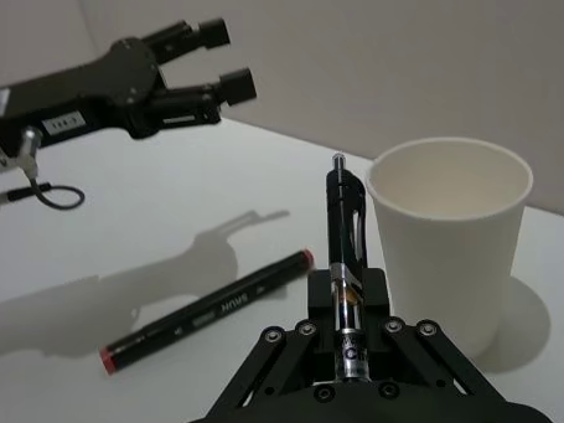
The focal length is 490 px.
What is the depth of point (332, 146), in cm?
56.0
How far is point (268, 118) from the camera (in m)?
0.619
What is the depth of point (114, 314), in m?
0.351
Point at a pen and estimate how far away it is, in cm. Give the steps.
Location: (233, 297)
Opposite edges: (103, 363), (312, 258)
Size in the image = sqrt((312 - 103)^2 + (363 - 258)^2) = 234 px
Actual size ≈ 15.3 cm
Distance = focal length * actual size / size in the image = 490 * 15.3 / 234 = 32.0 cm
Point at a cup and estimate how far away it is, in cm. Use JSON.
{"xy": [449, 195], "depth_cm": 31.6}
